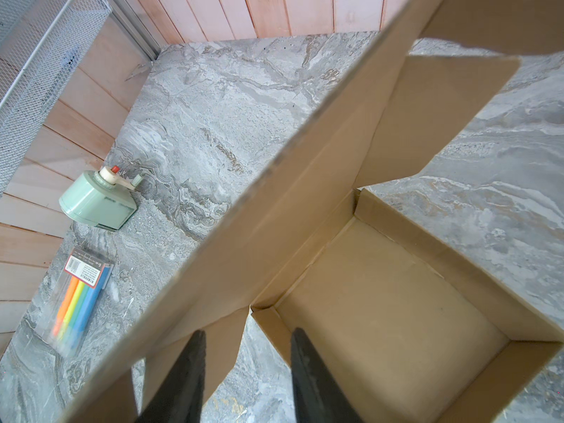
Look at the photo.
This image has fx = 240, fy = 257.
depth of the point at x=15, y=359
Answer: 13.6 in.
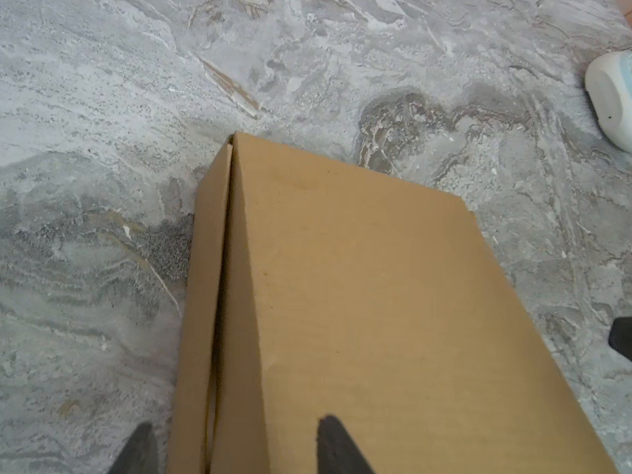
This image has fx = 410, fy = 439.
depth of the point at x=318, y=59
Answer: 12.0 in.
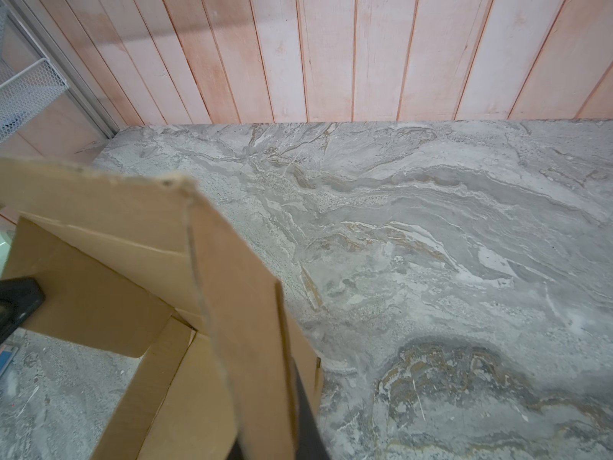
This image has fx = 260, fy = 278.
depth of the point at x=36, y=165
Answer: 2.5 in.
